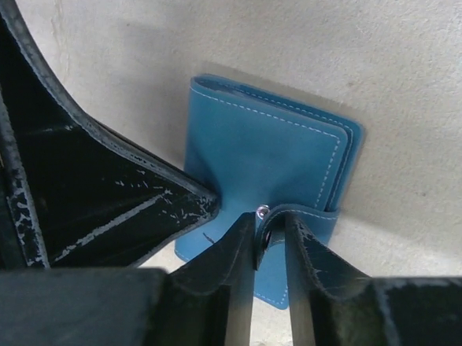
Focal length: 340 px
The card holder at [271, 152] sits 3.1 cm from the gripper's fingertips.
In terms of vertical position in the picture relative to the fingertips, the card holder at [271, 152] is further up.
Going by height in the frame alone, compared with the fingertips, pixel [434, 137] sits higher.
